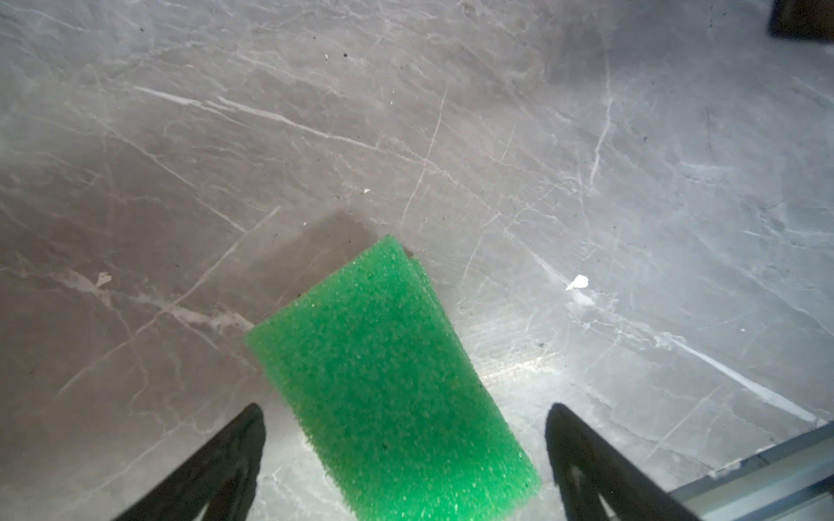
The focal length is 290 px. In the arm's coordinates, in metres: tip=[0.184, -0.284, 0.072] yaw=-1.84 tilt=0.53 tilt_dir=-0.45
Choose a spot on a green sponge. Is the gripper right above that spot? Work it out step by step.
Green sponge: at (360, 353)
Spot straight below the gripper: (399, 398)
Offset right in the image ≈ -0.015 m
Offset up in the image ≈ 0.017 m
Image right, in the arm's axes = (cos(yaw), sin(yaw)) = (cos(-1.84), sin(-1.84)) = (-0.266, -0.964)
Image up, in the arm's axes = (-sin(yaw), cos(yaw)) = (0.964, -0.266)
Move = offset right · image right + offset up · image up = -0.015 · (-0.266, -0.964) + 0.017 · (0.964, -0.266) = (0.020, 0.010) m
New position = tip + move = (0.184, -0.284) + (0.020, 0.010) = (0.204, -0.274) m
Distance to move = √(0.020² + 0.010²) = 0.022 m
Lined up (within 0.02 m)? 0.022 ≥ 0.02, so no
